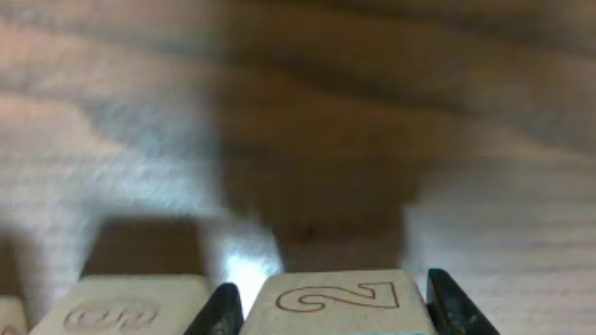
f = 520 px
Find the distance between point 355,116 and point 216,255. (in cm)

The distance is about 4.4 cm.

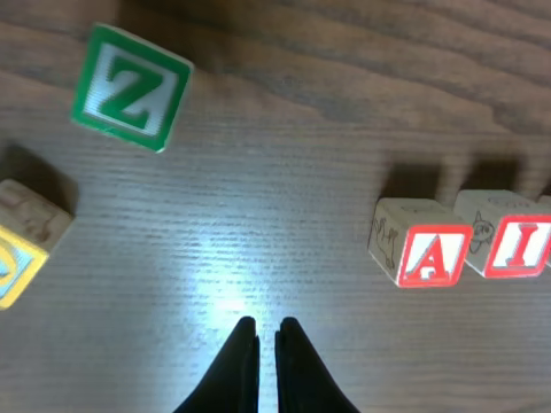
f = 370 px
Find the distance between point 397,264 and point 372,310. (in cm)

The distance is about 5.6 cm.

